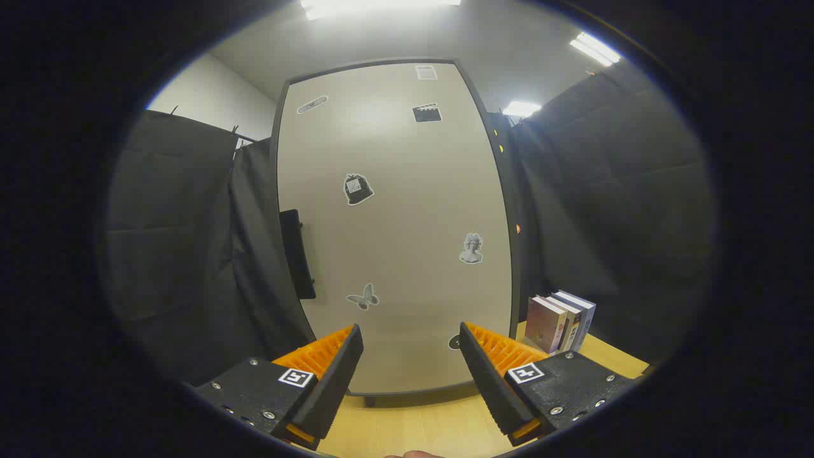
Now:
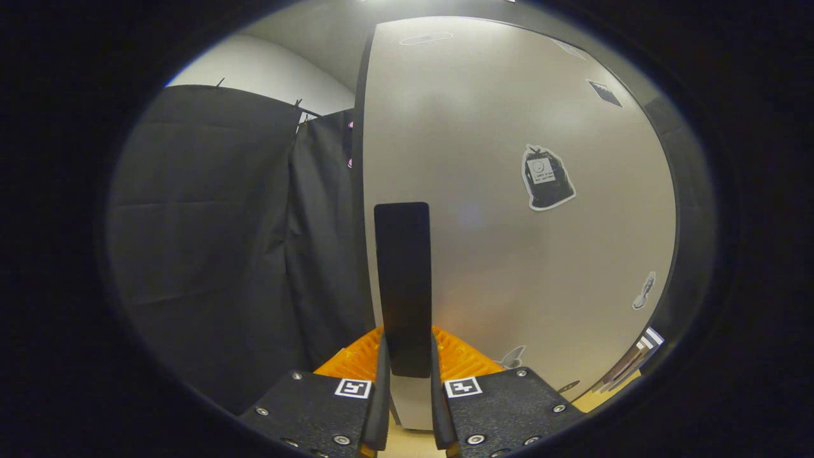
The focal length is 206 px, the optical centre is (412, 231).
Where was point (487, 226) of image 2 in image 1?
[328, 224]
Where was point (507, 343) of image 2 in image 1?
[357, 287]
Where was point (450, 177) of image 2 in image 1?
[311, 203]
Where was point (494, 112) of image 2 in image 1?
[334, 164]
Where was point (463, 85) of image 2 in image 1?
[323, 148]
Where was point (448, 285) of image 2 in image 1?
[316, 254]
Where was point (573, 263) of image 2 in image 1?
[381, 238]
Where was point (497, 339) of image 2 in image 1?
[350, 284]
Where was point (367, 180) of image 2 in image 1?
[278, 208]
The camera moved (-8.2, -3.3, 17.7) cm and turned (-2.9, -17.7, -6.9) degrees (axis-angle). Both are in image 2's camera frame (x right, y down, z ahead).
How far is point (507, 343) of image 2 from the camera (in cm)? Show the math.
Match in image 1: (357, 287)
Lens distortion: too large to triangulate
Depth ≈ 13.7 cm
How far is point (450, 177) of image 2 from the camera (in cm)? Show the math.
Match in image 1: (311, 203)
Lens distortion: too large to triangulate
Depth ≈ 14.2 cm
